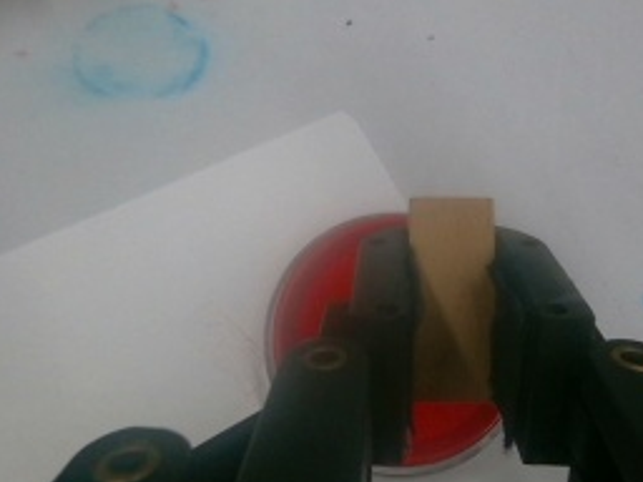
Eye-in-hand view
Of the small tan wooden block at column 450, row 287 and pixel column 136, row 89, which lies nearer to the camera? The small tan wooden block at column 450, row 287 is closest.
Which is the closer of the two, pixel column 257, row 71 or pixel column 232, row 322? That's pixel column 232, row 322.
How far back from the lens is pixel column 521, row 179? The depth is 19 centimeters.
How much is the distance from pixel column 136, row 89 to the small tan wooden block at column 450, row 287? Roughly 16 centimeters in a straight line.
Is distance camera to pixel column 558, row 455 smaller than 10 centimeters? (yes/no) yes
